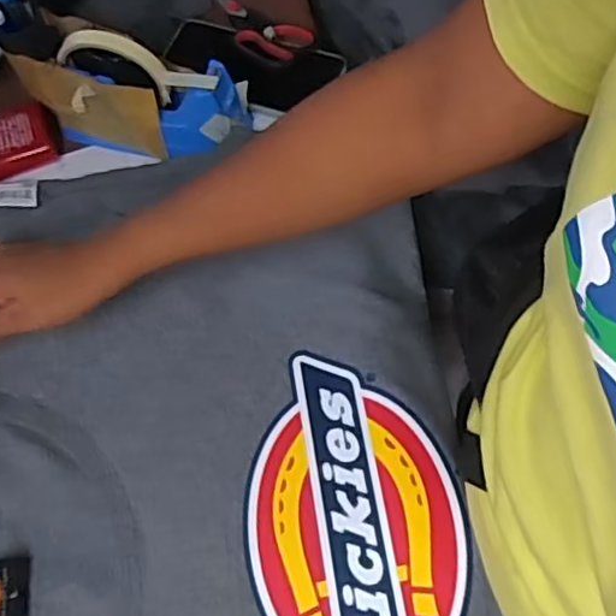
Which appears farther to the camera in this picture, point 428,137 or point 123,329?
point 123,329

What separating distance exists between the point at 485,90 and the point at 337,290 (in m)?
0.21

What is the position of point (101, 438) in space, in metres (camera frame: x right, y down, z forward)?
(-0.135, 0.085, 0.465)

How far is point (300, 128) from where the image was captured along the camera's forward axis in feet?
1.27

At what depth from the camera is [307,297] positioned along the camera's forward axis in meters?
0.50

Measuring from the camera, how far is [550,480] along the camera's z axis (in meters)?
0.29

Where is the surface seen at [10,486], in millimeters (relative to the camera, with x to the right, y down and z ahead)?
(-187, 112, 452)

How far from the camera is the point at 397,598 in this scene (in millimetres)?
425

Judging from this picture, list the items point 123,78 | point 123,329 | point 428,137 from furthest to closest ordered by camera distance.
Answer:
1. point 123,78
2. point 123,329
3. point 428,137

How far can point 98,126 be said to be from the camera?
22.95 inches

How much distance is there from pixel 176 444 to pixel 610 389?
1.026ft

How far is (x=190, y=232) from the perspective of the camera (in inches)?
17.01

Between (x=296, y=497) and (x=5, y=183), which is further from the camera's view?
(x=5, y=183)

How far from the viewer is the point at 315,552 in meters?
0.44

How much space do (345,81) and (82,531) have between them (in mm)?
320

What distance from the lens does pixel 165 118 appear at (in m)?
0.56

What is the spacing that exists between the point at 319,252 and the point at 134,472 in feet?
0.65

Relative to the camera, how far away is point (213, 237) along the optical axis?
0.43 metres

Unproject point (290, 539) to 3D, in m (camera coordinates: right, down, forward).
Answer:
(-0.010, 0.146, 0.446)

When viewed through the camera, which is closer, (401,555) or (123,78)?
(401,555)

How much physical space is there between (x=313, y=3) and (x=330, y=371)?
0.46m

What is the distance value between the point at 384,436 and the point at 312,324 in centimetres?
9.5

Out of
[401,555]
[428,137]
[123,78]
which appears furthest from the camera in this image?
[123,78]
